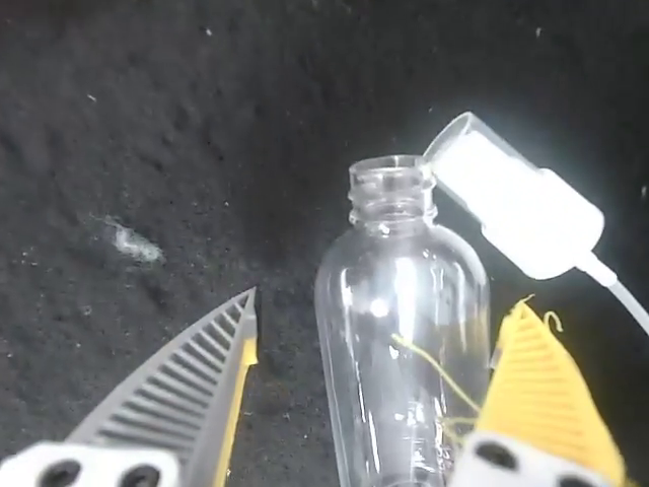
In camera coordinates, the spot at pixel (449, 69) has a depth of 12 centimeters.
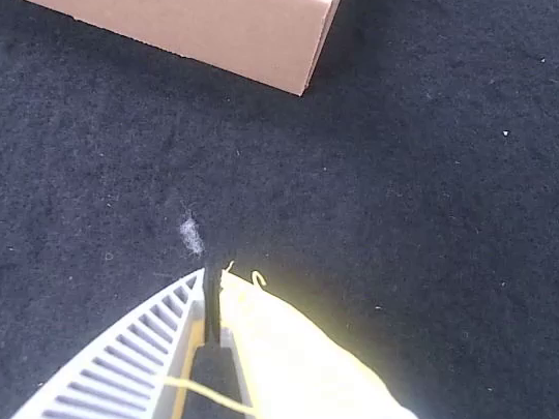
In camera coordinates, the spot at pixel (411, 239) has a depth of 18 centimeters.
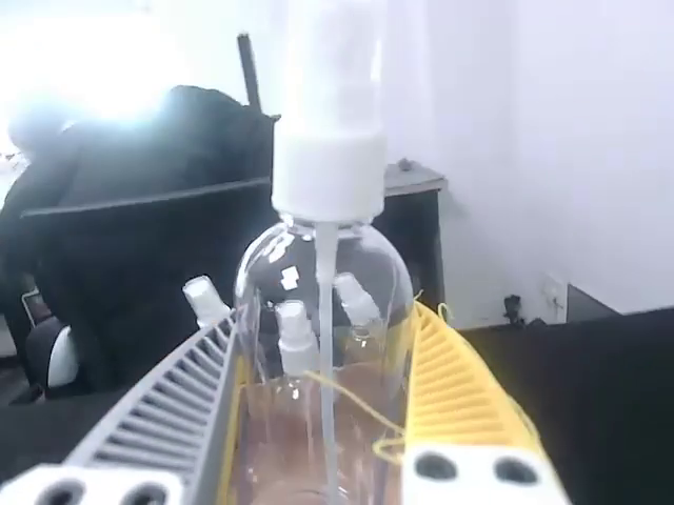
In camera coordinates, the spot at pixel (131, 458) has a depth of 8 centimeters.
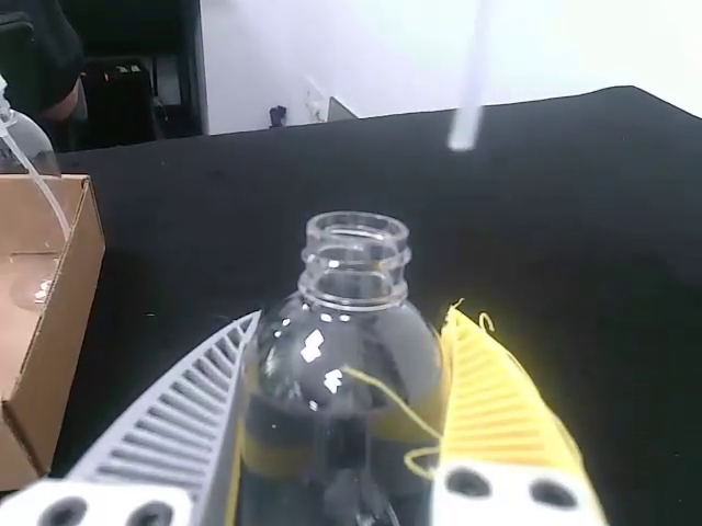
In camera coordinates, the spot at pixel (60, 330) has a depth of 24 centimeters.
